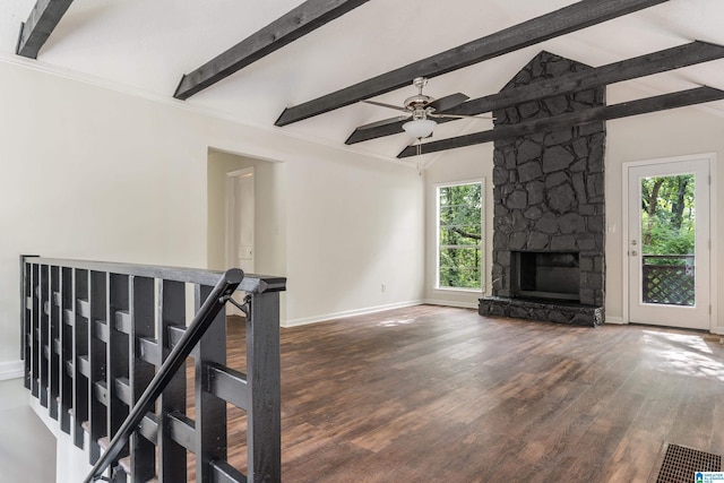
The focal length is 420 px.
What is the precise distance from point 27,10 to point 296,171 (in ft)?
10.4

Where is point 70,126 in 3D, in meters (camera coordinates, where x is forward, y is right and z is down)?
(3.77, -2.62, -1.04)

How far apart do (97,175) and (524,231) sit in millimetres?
5625

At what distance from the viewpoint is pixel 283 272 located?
18.5 ft

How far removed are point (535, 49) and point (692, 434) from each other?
18.0ft

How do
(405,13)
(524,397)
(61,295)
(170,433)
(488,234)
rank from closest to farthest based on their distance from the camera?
(170,433), (61,295), (524,397), (405,13), (488,234)

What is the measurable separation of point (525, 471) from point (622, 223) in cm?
494

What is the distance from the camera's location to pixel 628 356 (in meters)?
4.07

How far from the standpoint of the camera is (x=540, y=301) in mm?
6234

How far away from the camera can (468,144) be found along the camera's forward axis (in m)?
6.38

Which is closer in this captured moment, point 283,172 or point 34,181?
point 34,181

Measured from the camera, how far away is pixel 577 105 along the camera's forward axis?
19.5ft

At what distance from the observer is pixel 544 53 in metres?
6.25

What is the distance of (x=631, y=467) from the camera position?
202 centimetres

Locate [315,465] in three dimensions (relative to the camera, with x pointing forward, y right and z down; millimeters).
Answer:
(2061, -231, 1103)

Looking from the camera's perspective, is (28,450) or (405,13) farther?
(405,13)

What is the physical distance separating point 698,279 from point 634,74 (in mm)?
2918

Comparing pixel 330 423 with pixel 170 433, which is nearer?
pixel 170 433

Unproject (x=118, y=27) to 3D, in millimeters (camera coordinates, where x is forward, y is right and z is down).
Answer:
(3582, -2087, -1830)

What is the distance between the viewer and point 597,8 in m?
2.94

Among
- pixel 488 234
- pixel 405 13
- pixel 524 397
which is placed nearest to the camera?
pixel 524 397

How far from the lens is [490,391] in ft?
10.1

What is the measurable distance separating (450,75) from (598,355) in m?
4.02
